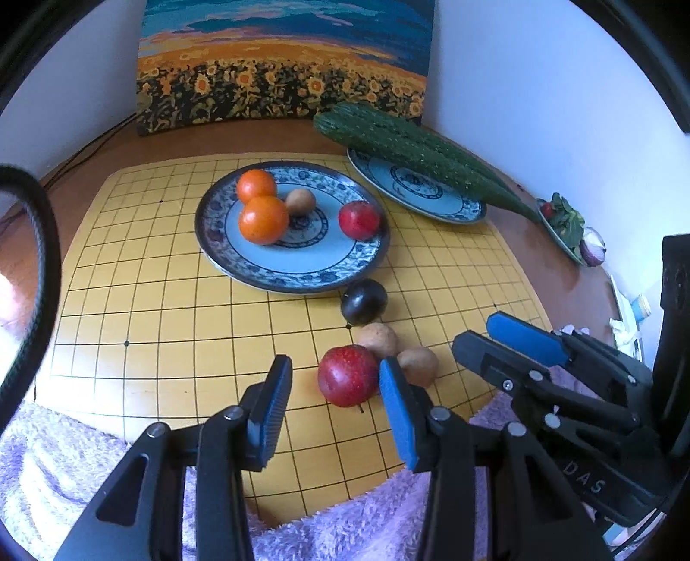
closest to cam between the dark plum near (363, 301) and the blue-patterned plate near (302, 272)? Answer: dark plum
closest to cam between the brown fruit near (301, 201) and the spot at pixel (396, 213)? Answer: brown fruit near (301, 201)
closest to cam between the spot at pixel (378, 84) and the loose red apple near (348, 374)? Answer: loose red apple near (348, 374)
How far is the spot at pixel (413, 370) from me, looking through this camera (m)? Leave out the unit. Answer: 0.134
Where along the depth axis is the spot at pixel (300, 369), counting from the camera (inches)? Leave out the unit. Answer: 5.6
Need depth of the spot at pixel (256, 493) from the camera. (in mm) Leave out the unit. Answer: 99
